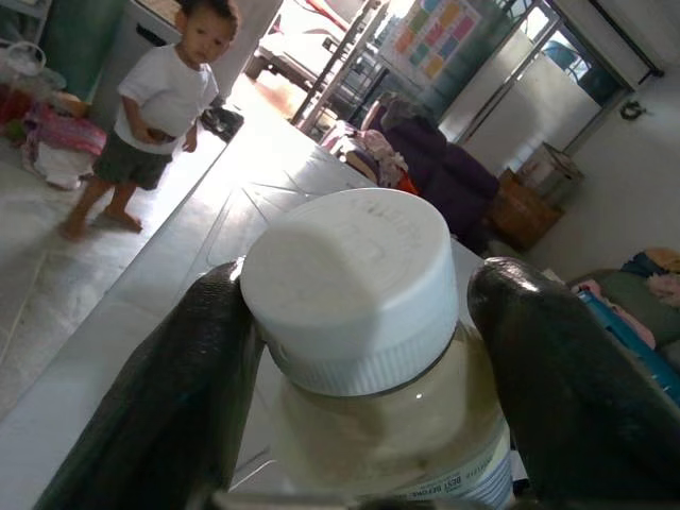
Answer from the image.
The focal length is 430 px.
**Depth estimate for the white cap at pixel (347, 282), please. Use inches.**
Somewhere near 2.8in.

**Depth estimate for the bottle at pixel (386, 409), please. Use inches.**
Somewhere near 3.0in.

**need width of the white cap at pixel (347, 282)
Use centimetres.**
That'd be about 3.5cm.

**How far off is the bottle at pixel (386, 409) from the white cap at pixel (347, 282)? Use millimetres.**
Roughly 25mm.

